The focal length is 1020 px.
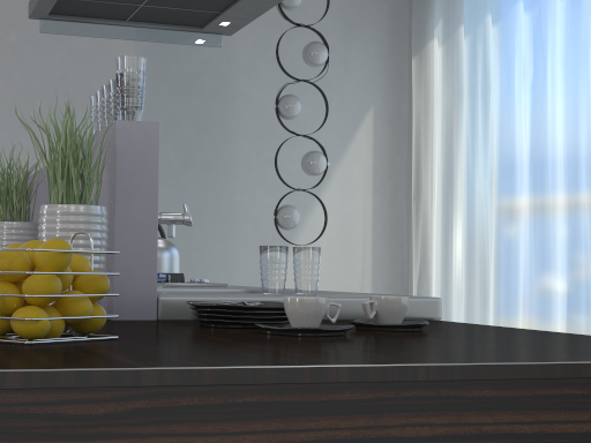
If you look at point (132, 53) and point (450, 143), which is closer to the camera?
point (132, 53)

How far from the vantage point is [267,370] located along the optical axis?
3.98 ft

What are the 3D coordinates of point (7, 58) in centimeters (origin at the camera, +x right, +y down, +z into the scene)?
(-157, -89, 549)

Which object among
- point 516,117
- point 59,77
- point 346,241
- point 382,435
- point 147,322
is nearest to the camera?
point 382,435

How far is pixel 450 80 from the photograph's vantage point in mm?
6711

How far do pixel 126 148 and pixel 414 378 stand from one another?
1.17 meters

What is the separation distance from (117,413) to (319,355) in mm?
333

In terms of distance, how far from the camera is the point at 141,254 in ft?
7.45

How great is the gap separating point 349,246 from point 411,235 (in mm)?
430

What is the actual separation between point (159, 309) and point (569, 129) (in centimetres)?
376

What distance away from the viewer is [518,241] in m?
6.02

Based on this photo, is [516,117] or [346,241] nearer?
[516,117]

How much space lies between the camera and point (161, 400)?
45.9 inches

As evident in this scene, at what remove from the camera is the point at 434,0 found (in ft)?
22.9

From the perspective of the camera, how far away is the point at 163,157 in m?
6.69

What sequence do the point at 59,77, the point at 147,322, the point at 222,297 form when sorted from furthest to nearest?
1. the point at 59,77
2. the point at 222,297
3. the point at 147,322

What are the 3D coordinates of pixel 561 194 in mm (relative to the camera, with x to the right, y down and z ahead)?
(1401, -142, 5579)

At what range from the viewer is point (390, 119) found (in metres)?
7.33

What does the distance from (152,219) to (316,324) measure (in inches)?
23.5

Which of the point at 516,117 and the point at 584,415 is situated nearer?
the point at 584,415

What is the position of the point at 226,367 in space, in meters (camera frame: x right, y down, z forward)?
(-0.08, 0.17, 1.19)

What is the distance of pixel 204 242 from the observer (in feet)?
22.2

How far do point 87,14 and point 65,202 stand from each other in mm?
2347
